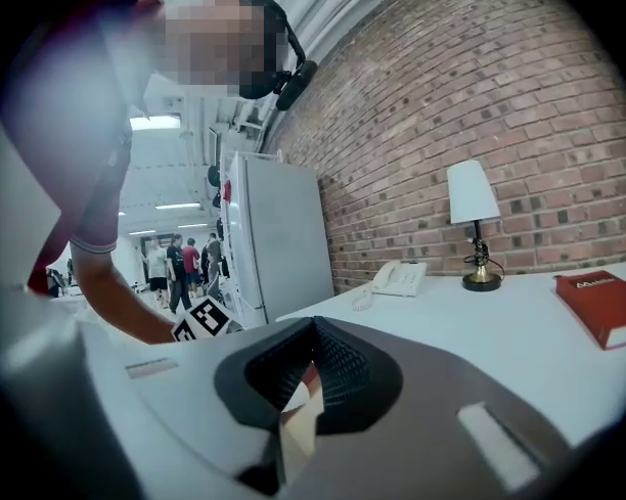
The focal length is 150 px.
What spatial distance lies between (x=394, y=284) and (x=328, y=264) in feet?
1.907

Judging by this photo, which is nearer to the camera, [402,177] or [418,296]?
[418,296]

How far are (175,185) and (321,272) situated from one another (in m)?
4.304

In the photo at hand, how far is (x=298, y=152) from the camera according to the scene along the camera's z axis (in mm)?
1326

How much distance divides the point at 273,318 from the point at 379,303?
59.1cm

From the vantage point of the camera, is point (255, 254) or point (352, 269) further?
point (352, 269)

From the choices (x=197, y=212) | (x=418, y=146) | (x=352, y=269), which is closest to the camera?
(x=418, y=146)

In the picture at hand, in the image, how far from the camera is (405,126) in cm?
53.3

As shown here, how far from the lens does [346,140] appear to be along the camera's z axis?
0.842 m

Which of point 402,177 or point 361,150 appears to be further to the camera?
point 361,150

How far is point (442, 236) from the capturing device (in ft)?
1.714

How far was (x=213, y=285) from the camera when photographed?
56.36 inches

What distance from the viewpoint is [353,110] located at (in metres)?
0.739

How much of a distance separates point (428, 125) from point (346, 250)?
823mm

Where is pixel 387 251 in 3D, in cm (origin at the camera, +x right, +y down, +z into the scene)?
(38.8, 0.8, 75.9)

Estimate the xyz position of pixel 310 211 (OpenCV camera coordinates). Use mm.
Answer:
(-17, -257, 994)

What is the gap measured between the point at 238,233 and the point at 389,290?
802 millimetres

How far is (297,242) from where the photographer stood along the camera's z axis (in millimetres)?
922

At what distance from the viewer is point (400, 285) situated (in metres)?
0.485

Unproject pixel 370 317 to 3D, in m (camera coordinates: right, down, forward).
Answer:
(0.155, 0.184, 0.386)

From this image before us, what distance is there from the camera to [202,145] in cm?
202.5

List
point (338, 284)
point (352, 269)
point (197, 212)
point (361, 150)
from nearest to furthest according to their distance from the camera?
point (361, 150) < point (352, 269) < point (338, 284) < point (197, 212)

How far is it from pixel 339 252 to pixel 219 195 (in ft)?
5.450
